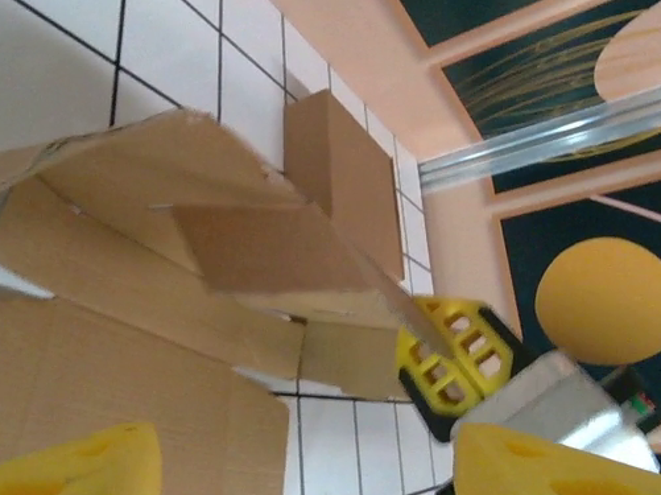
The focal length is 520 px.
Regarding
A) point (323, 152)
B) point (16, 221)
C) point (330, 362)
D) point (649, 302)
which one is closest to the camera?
point (16, 221)

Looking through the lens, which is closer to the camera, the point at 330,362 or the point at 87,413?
the point at 87,413

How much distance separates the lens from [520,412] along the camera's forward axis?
15.3cm

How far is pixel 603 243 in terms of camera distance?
76.4cm

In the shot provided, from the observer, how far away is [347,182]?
486 millimetres

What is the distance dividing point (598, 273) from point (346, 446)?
0.478m

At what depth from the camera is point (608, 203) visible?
0.775m

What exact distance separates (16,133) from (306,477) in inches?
12.66

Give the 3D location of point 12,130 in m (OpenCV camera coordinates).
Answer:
(-0.163, -0.060, 0.257)

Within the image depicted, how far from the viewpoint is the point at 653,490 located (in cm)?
6.9

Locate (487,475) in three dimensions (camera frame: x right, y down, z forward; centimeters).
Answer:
(2.4, 3.5, 8.0)

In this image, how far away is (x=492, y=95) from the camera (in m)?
0.736

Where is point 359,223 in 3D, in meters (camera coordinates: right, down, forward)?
(0.026, -0.022, 0.489)

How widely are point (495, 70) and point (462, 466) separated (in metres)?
0.679

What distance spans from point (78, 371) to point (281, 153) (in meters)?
0.292

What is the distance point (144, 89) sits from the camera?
1.145 feet

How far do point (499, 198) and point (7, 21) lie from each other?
2.396ft

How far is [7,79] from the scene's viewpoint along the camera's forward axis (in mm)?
260

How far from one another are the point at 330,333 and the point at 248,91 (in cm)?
22.6

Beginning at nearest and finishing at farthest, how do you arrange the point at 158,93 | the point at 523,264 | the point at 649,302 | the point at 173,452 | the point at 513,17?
the point at 173,452 < the point at 158,93 < the point at 513,17 < the point at 649,302 < the point at 523,264

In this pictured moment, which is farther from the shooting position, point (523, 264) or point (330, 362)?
point (523, 264)

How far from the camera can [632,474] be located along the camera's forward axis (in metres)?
0.073
